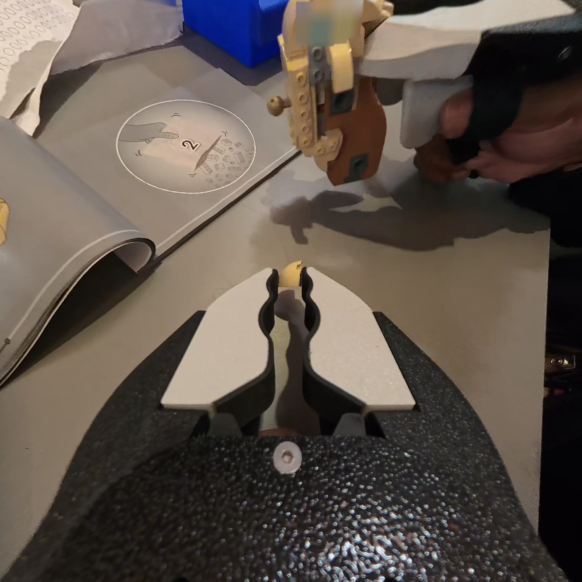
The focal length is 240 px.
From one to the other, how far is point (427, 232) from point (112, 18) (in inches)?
13.07

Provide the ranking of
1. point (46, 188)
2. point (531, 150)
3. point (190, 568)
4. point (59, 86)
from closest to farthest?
1. point (190, 568)
2. point (46, 188)
3. point (531, 150)
4. point (59, 86)

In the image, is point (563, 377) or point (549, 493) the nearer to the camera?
point (549, 493)

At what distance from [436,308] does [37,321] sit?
0.797 ft

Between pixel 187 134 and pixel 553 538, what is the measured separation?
1.224 feet

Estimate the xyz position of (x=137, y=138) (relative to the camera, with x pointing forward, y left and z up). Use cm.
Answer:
(19.7, 12.4, 12.3)

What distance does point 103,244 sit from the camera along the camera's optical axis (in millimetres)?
126

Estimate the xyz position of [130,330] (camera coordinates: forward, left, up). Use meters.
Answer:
(0.146, 0.096, -0.024)

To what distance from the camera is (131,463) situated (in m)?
0.051

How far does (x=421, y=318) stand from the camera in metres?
0.178

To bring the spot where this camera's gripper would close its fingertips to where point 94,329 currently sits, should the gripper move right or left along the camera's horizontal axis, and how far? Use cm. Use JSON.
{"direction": "left", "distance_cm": 11.5}

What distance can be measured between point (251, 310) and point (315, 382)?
38 mm

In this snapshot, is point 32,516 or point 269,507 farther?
point 32,516

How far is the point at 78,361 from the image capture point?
13.6 centimetres

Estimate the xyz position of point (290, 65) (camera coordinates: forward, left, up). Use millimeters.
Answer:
(116, 0, 107)

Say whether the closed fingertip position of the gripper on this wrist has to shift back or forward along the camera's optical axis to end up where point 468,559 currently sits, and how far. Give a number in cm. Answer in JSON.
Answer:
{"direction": "back", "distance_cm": 10.5}

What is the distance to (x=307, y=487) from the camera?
0.045m

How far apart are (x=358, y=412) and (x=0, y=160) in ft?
0.708

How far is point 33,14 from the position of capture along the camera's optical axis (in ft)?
0.657

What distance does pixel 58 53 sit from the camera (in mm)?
202

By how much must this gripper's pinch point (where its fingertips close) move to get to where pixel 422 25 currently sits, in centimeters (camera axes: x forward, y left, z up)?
(-3.8, -5.7, 10.4)

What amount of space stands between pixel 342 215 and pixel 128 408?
18.9 centimetres

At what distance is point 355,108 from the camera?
5.60 inches

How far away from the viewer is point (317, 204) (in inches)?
8.02

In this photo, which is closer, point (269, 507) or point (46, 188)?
point (269, 507)

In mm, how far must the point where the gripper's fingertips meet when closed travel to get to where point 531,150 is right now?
179

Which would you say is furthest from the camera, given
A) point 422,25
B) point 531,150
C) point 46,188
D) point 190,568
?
point 531,150
